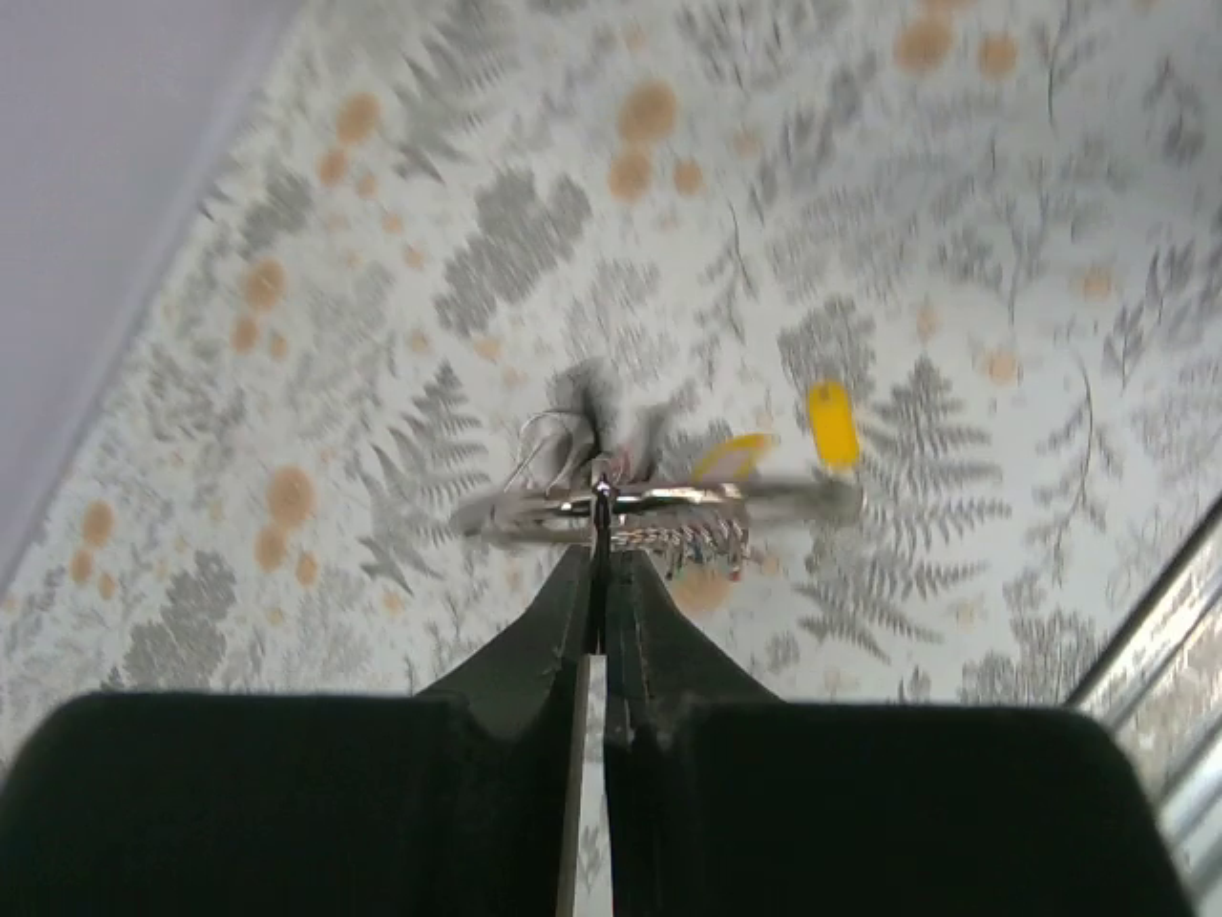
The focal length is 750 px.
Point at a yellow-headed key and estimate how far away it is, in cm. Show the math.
Position in the image: (829, 409)
Edges: (824, 382), (841, 470)
Apparent span = √((841 − 824)² + (470 − 382)²) = 90 px
Physical span ≈ 4.9 cm
Distance = focal length × physical span / apparent span = 750 × 4.9 / 90 = 40.8 cm
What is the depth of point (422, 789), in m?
0.032
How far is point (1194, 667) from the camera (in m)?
0.330
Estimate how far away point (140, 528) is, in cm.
60.7
